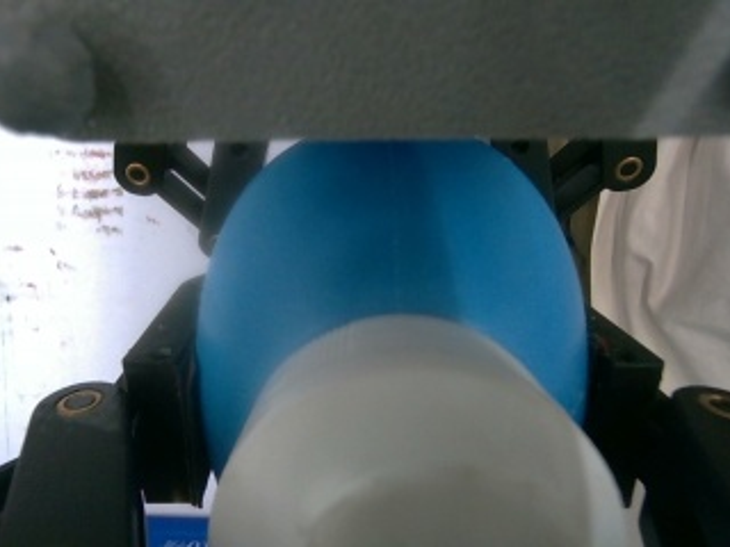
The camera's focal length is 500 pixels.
Is it the white cap at pixel <418, 454> or point <411, 192> that's closer to the camera?
1) point <411, 192>
2) the white cap at pixel <418, 454>
Answer: 2)
Guess how far point <322, 153> is from the lens.
1) 3.3 centimetres
2) 5.1 centimetres
3) 2.2 centimetres
4) 7.9 centimetres
Answer: 4)
Which is more close to camera, point <345, 497> or point <425, 229>?
1) point <345, 497>
2) point <425, 229>
Answer: 1)
I'd like to know the distance between point <411, 192> and the white cap at pixel <418, 454>.
1) 1.5 centimetres
2) 0.9 centimetres
3) 2.4 centimetres
4) 4.0 centimetres
Answer: 4)
Could you tell me how far apart point <500, 199> and point <345, 497> really are?
1) 7.6 centimetres
2) 5.2 centimetres
3) 11.1 centimetres
4) 16.3 centimetres
Answer: 2)
What is the distance between point <425, 229> and point <153, 472>, measured point to point?
1) 6.0 centimetres
2) 3.0 centimetres
Answer: 1)
